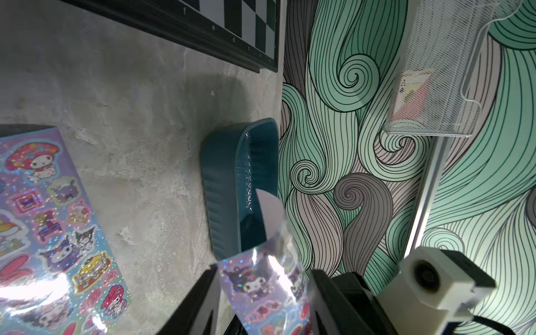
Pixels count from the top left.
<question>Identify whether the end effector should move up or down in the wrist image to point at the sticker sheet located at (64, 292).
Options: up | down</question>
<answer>down</answer>
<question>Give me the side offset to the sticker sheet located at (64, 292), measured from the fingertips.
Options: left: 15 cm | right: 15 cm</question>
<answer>left: 15 cm</answer>
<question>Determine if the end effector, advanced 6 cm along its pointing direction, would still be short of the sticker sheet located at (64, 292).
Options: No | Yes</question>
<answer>No</answer>
